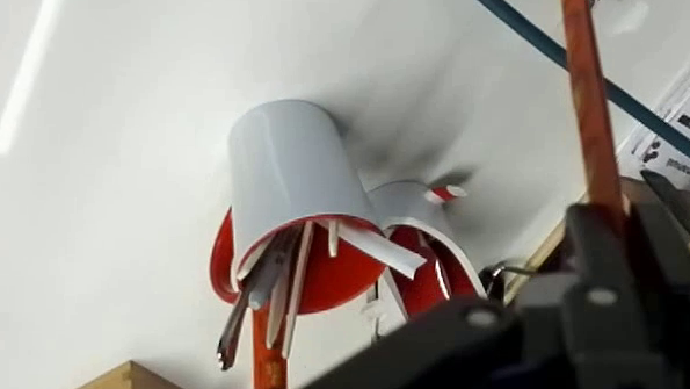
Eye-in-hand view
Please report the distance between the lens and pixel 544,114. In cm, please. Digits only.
62.1

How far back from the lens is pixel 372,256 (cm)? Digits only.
47.6

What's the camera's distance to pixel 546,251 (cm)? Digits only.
73.3

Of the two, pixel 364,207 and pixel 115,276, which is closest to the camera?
pixel 364,207

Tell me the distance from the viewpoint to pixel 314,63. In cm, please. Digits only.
54.4

